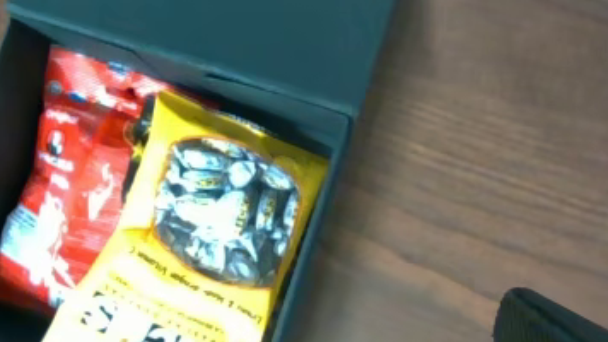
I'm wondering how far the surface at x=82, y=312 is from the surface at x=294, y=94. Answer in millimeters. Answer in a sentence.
The 3D distance between the surface at x=294, y=94 and the surface at x=82, y=312 comes to 159 mm.
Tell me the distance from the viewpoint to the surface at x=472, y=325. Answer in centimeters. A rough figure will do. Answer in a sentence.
In this image, the depth of the surface at x=472, y=325 is roughly 34 cm.
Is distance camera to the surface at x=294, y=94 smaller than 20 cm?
nope
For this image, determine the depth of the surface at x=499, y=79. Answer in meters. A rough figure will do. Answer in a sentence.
The range from the camera to the surface at x=499, y=79 is 0.35 m.
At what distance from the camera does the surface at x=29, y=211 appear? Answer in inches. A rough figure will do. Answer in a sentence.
The estimated depth of the surface at x=29, y=211 from the camera is 13 in.
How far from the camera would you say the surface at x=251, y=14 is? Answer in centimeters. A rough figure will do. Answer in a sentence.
The camera is separated from the surface at x=251, y=14 by 29 cm.
